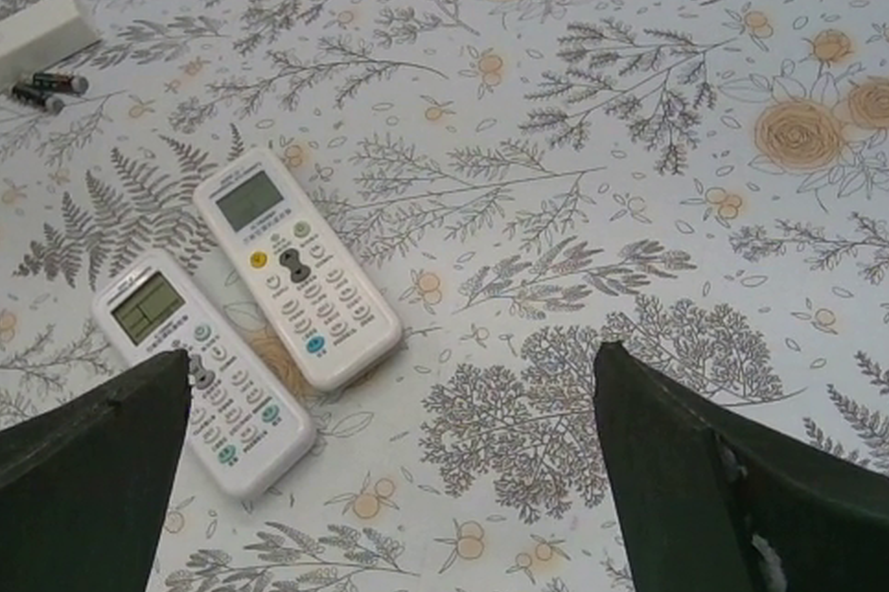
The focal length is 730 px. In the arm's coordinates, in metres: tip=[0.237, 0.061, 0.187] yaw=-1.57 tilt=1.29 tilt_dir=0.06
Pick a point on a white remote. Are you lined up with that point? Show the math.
White remote: pixel (253, 431)
Going straight down, the gripper lands at: (473, 483)
Offset right in the image ~ -0.092 m
Offset up in the image ~ 0.020 m
Image right, in the arm's axes = (cos(yaw), sin(yaw)) = (cos(-1.57), sin(-1.57)) = (0.001, -1.000)
Image up, in the arm's axes = (-sin(yaw), cos(yaw)) = (1.000, 0.001)
Move = offset right * image right + offset up * image up = -0.092 * (0.001, -1.000) + 0.020 * (1.000, 0.001) = (0.020, 0.092) m
Target = tip + move = (0.237, 0.061) + (0.020, 0.092) = (0.257, 0.153) m
Distance to move = sqrt(0.020**2 + 0.092**2) = 0.094 m
Lined up (within 0.02 m)? 0.094 >= 0.02, so no
